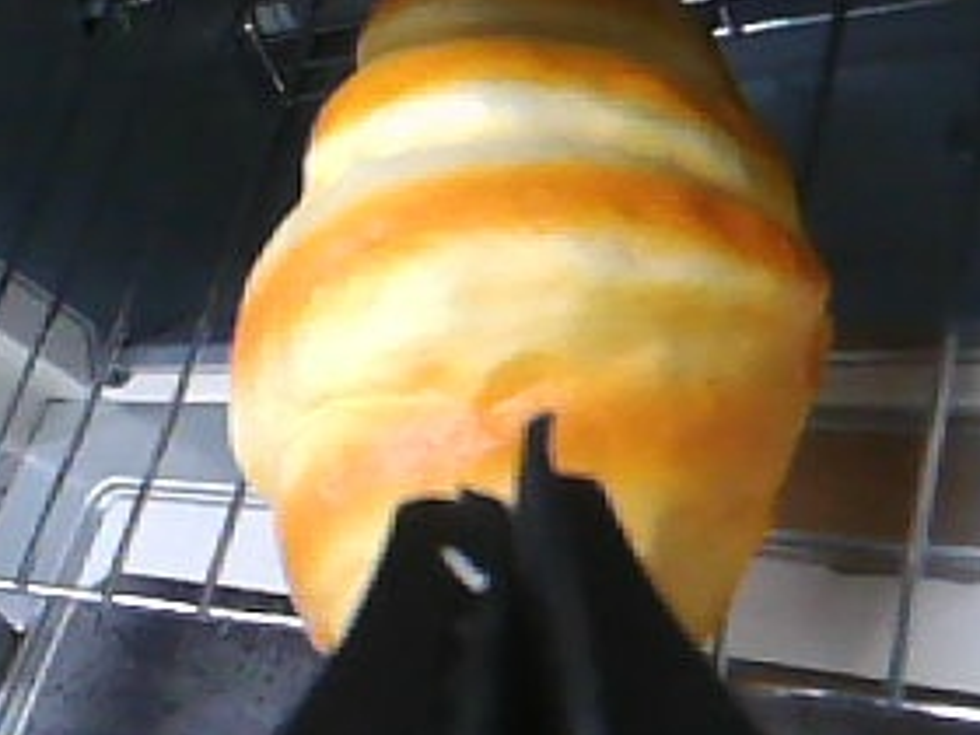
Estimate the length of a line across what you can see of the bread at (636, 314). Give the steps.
Physical size ≈ 6.7 cm
Edge pixels: (300, 199), (820, 378)
Size in the image = √((820 - 300)² + (378 - 199)²) = 550 px
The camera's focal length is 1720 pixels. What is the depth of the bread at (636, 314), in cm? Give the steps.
Depth = focal length · physical size / size in the image = 1720 · 6.7 / 550 = 21.0 cm
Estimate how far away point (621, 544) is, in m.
0.102
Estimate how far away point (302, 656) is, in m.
0.344
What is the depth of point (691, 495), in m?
0.195
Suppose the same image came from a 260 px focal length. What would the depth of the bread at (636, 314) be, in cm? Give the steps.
Depth = focal length · physical size / size in the image = 260 · 6.7 / 550 = 3.2 cm
